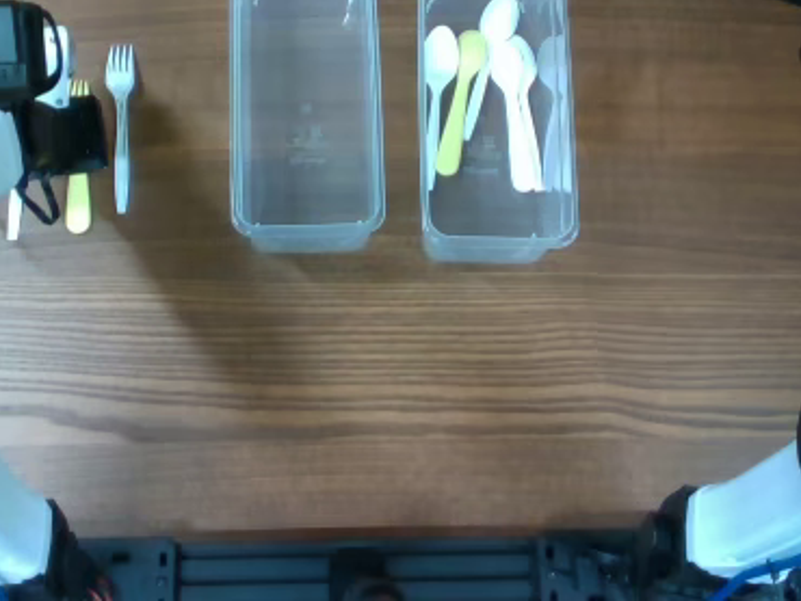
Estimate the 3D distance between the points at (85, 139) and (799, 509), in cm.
60.6
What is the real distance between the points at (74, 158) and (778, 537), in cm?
60.4
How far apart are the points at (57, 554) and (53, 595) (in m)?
0.028
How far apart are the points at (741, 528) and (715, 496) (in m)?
0.047
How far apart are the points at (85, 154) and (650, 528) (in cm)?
54.2
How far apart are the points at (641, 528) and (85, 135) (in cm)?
54.9
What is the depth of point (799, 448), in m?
0.514
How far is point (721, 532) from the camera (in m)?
0.640
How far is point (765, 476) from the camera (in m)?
0.595
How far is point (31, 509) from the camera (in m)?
0.667
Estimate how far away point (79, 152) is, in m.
0.856
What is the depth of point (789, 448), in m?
0.569
